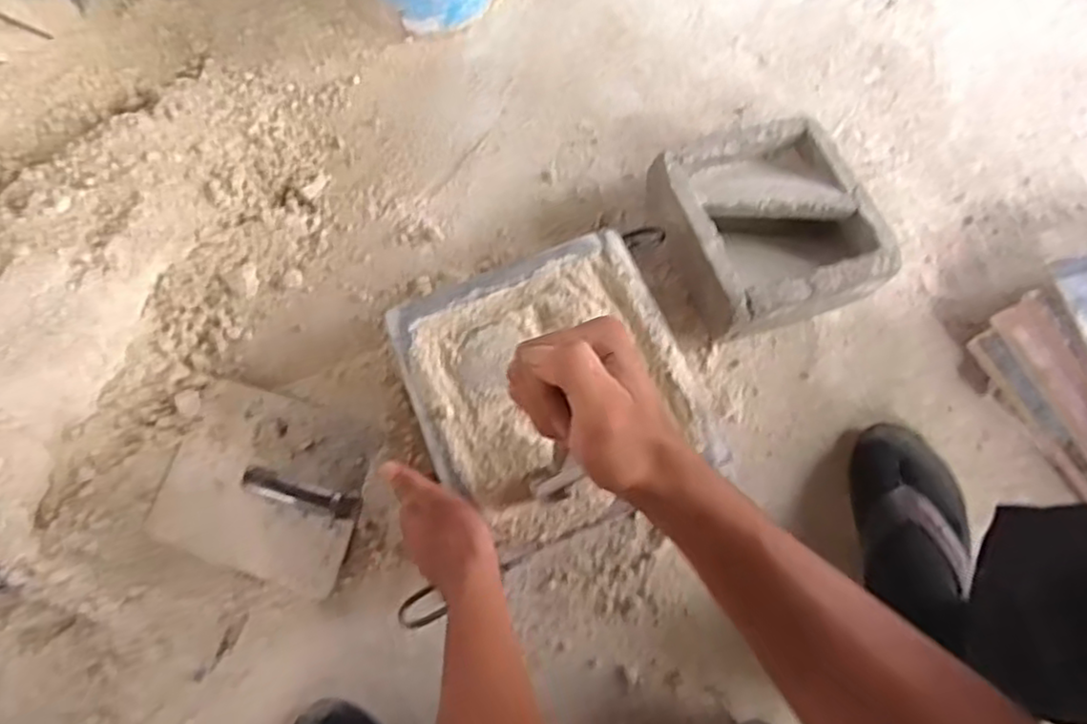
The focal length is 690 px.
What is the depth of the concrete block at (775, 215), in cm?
75.7
